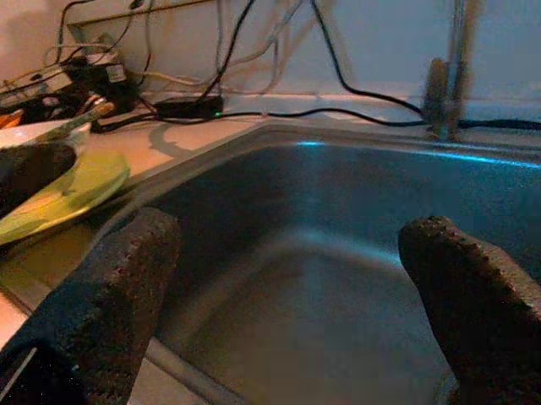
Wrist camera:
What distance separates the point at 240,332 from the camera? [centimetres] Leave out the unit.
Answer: 39.0
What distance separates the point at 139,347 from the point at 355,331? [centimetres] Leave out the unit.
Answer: 35.5
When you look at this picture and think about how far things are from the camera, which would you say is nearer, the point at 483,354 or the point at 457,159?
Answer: point at 483,354
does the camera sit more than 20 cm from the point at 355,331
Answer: yes
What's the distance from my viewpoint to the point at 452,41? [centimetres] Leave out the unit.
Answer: 36.8
